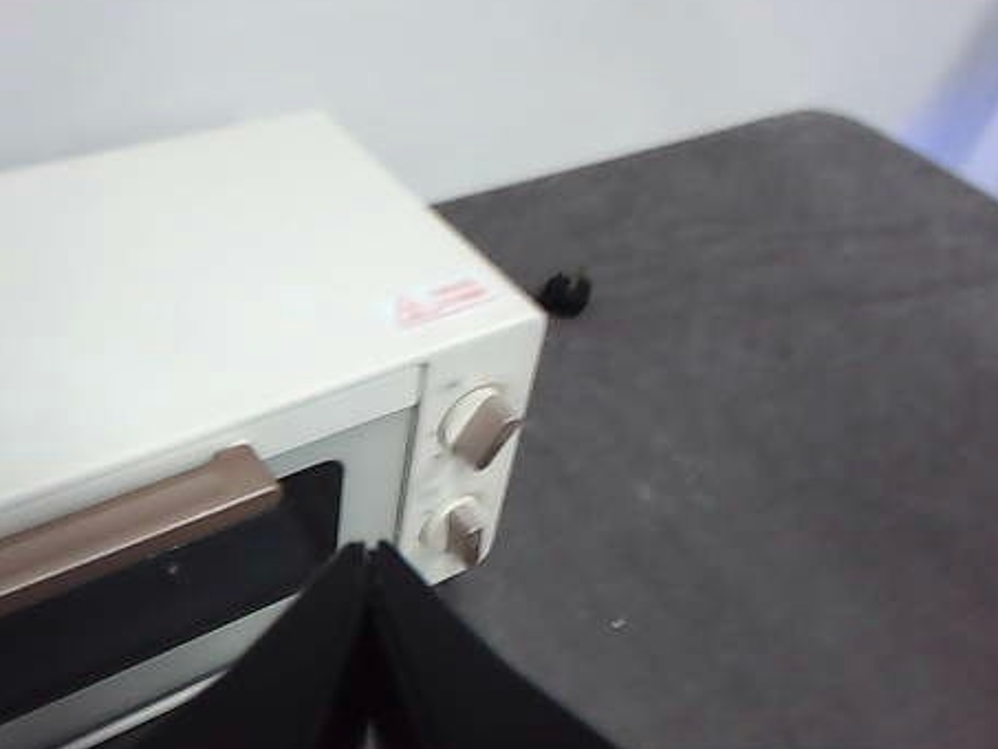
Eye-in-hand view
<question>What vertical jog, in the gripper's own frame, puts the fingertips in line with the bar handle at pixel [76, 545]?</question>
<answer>down 0.101 m</answer>
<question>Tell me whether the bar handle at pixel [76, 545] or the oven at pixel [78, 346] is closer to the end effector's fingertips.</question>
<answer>the bar handle</answer>
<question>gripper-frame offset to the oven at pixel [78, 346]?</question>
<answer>left 0.115 m, down 0.057 m, forward 0.267 m</answer>
